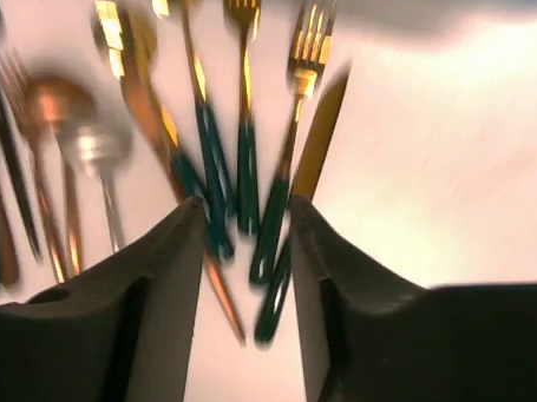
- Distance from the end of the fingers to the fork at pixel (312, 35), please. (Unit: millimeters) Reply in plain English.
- From the end effector fingertips to the fork at pixel (312, 35) it is 173 mm.
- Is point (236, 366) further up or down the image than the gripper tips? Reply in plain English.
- Point (236, 366) is further down in the image.
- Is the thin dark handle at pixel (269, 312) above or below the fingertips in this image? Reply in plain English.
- In the image, the thin dark handle at pixel (269, 312) is below the fingertips.
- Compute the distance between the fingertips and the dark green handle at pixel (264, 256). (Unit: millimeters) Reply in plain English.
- The dark green handle at pixel (264, 256) lies roughly 177 mm from the fingertips.
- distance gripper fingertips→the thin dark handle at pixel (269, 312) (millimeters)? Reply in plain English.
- The thin dark handle at pixel (269, 312) is located 200 mm from the end effector's fingertips.
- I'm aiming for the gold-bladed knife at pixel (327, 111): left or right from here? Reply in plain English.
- To line up with the gold-bladed knife at pixel (327, 111), the gripper must shift right.
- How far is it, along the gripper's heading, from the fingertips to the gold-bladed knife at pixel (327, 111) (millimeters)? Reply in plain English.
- The forward offset of the gold-bladed knife at pixel (327, 111) from the gripper's fingertips along the gripper's pointing direction is 128 mm.
